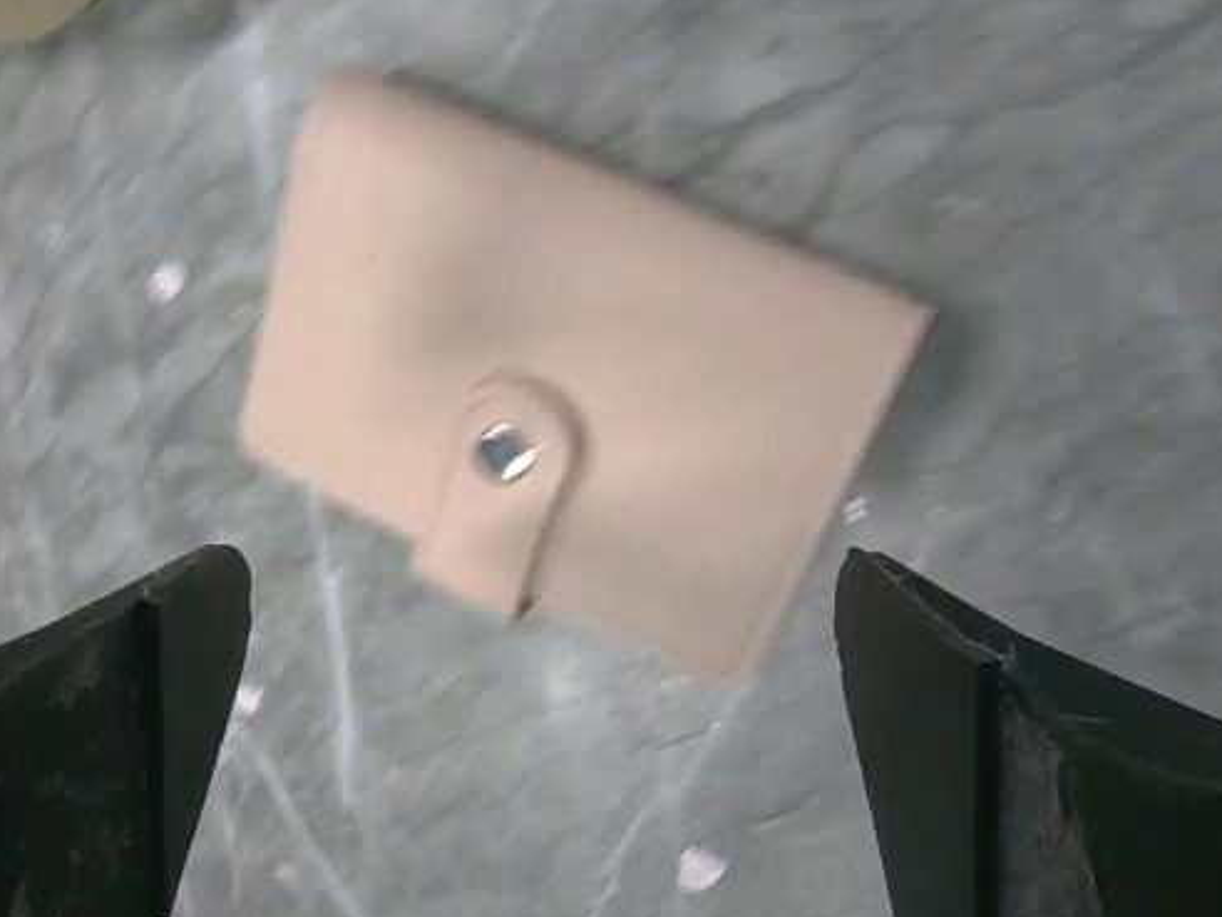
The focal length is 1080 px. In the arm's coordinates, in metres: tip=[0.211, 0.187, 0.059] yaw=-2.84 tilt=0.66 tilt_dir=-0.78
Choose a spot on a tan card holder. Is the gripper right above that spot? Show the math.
Tan card holder: at (579, 378)
Where the gripper would land: (619, 500)
Gap right in the image ≈ -0.006 m
Gap up in the image ≈ 0.021 m
Image right, in the arm's axes = (cos(yaw), sin(yaw)) = (cos(-2.84), sin(-2.84)) = (-0.955, -0.297)
Image up, in the arm's axes = (-sin(yaw), cos(yaw)) = (0.297, -0.955)
Move = gap right × image right + gap up × image up = -0.006 × (-0.955, -0.297) + 0.021 × (0.297, -0.955) = (0.012, -0.018) m
Goal = tip + move = (0.211, 0.187) + (0.012, -0.018) = (0.223, 0.169) m
Distance to move = √(0.012² + (-0.018)²) = 0.022 m
Lined up (within 0.02 m)? 0.022 ≥ 0.02, so no
